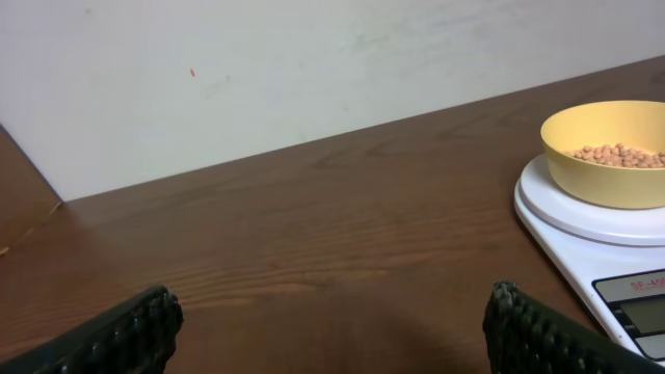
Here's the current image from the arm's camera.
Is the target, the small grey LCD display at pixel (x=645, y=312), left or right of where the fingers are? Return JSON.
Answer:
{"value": "right"}
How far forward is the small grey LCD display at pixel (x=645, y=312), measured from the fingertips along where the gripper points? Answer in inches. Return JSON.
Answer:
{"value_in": 3.4}
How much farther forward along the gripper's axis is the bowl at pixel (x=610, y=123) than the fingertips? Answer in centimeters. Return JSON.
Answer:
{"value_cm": 23.6}
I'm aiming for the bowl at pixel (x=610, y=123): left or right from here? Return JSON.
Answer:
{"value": "right"}
